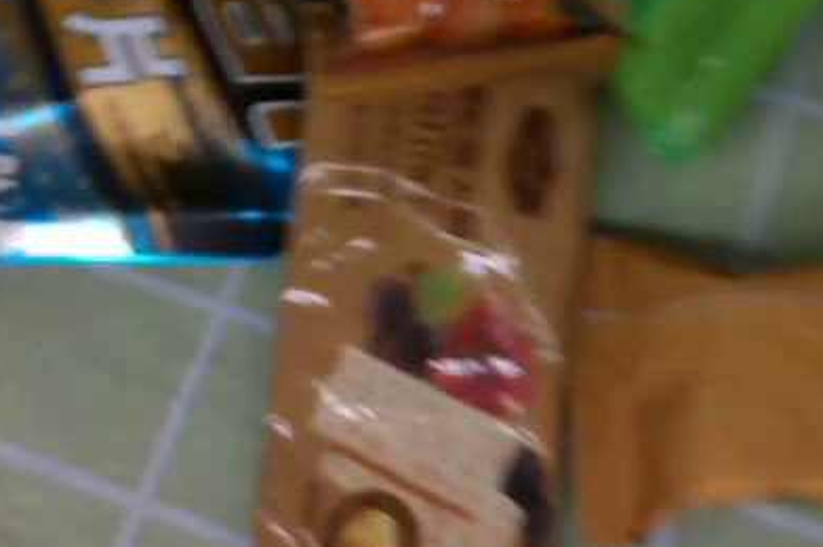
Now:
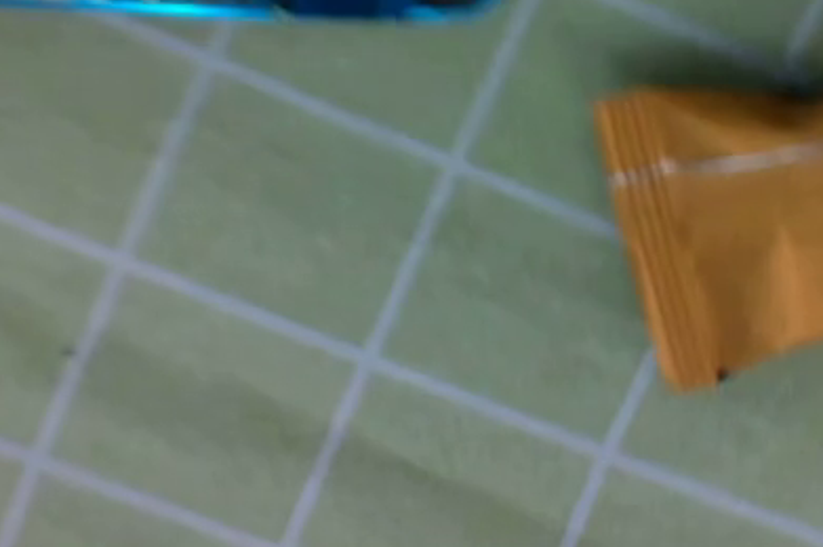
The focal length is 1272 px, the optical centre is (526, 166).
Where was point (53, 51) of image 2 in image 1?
[86, 309]
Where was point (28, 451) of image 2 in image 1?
out of view
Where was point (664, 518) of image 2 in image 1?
out of view
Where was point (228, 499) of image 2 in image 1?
out of view
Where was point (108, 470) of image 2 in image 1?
out of view
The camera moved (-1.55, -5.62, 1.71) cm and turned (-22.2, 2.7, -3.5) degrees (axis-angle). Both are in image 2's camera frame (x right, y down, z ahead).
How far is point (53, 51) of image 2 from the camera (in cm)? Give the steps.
In image 1: (86, 309)
Lens distortion: small
With the camera's turn undone = (86, 309) rotated by (22.2, -2.7, 3.5) degrees = (7, -227)
Shift in y = -227 - 51 = -278 px
Pixels from centre = -227 - 166 = -393 px
Depth = (focal length × move down - pixels from centre × move ahead) / shift = (1272 × (-5.62) - (-393) × 1.71) / (-278) = (-7148.64 - (-672.03)) / (-278) = -6476.61 / (-278) = 23.3 cm
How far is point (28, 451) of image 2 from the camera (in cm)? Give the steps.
In image 1: out of view, so can't triangulate
Estimated depth ≈ 23.5 cm
